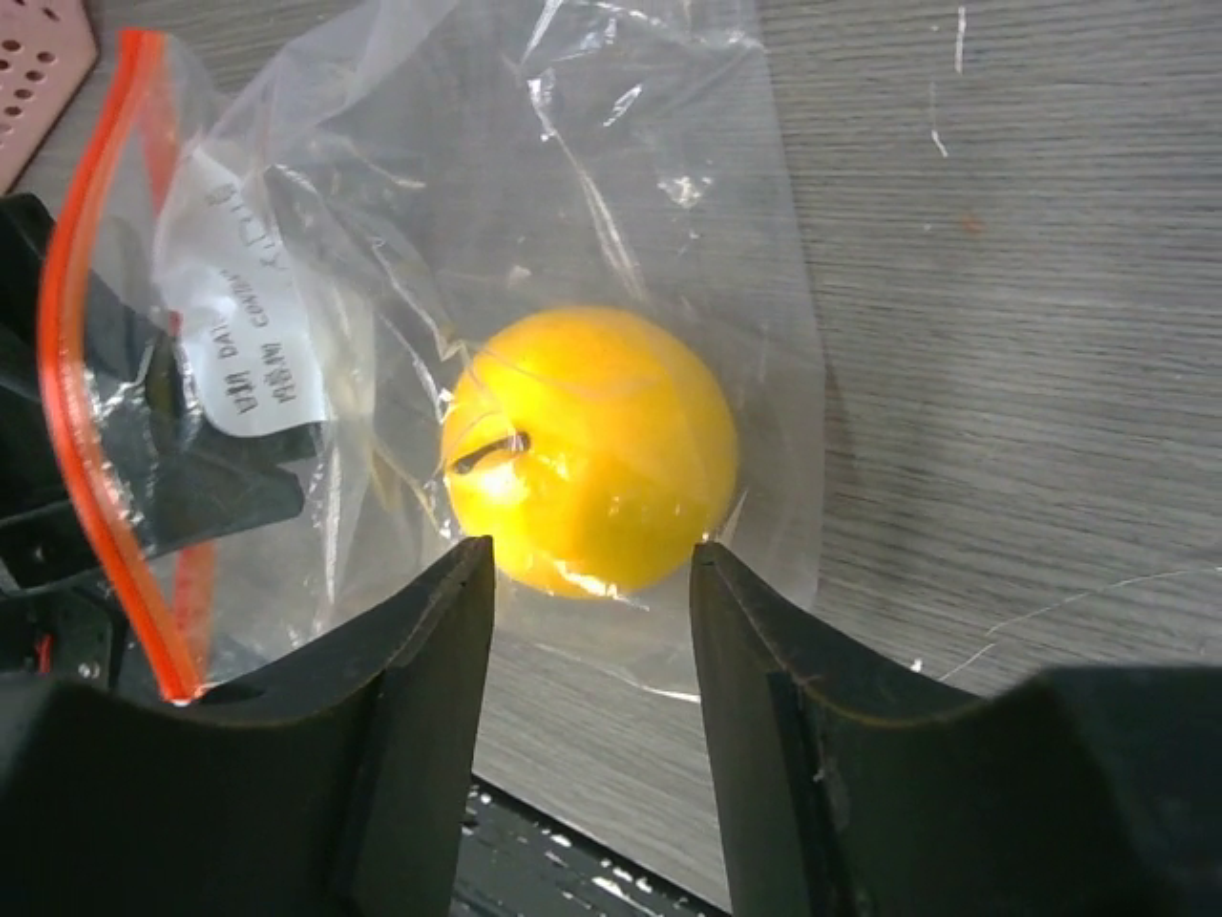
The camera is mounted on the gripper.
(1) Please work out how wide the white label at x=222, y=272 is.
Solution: Around 33 mm
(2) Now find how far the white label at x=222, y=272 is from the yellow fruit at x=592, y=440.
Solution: Around 116 mm
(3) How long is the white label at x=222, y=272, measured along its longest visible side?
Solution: Around 80 mm
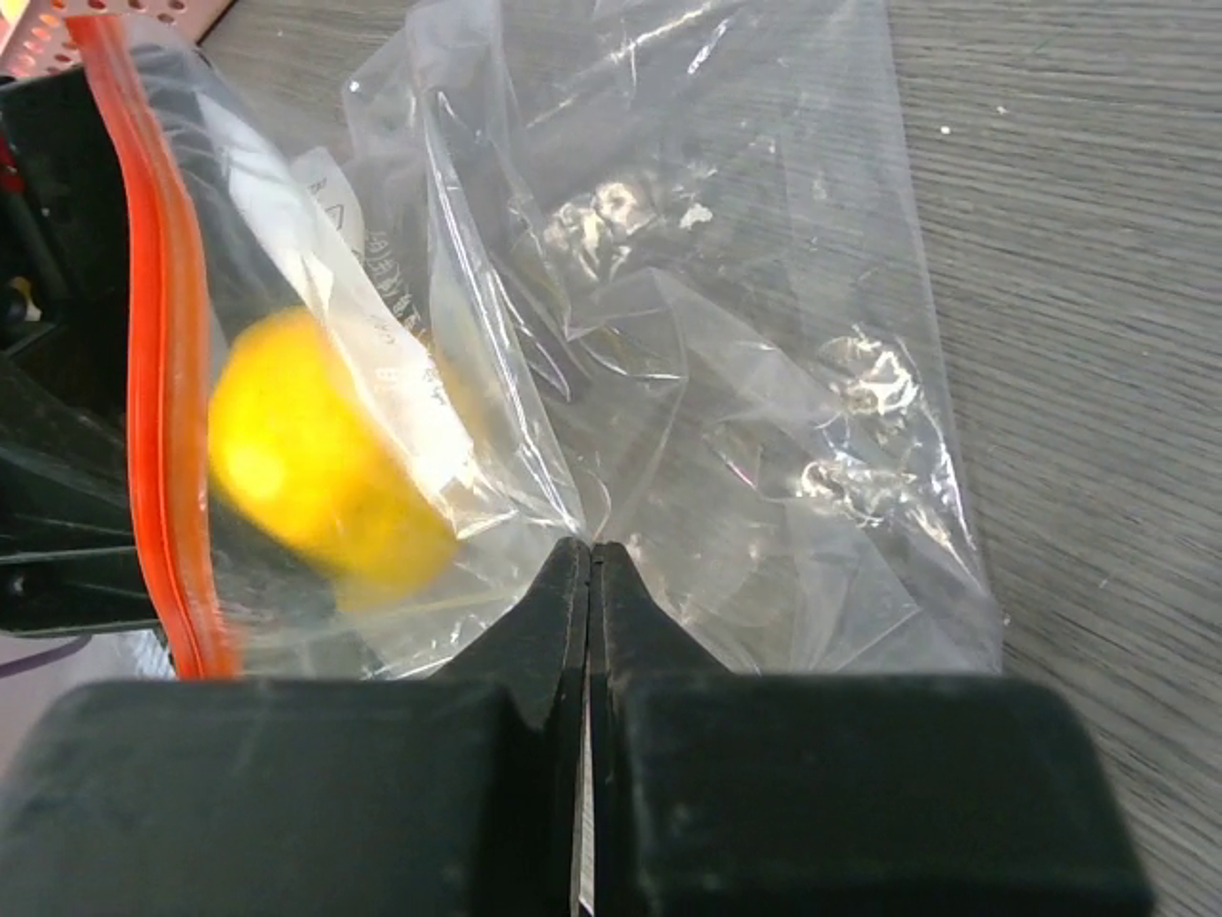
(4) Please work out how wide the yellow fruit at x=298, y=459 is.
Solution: Around 33 mm
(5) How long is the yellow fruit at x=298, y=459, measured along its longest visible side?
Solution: Around 65 mm
